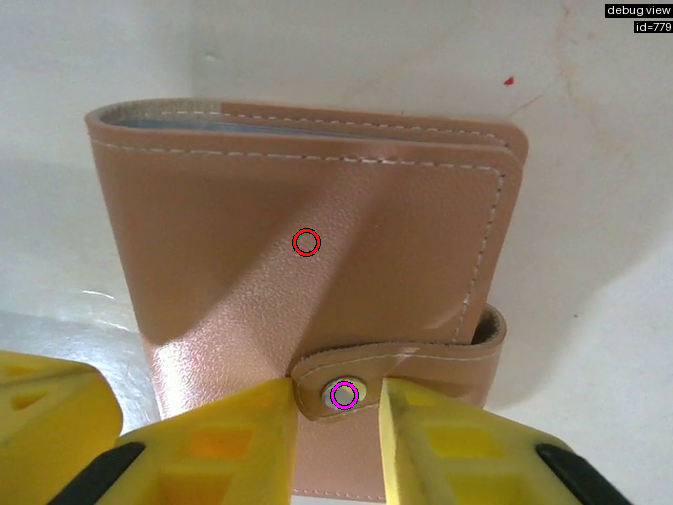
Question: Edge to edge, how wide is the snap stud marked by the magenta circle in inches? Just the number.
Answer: 0.4

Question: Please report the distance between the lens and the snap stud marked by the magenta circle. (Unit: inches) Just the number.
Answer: 3.5

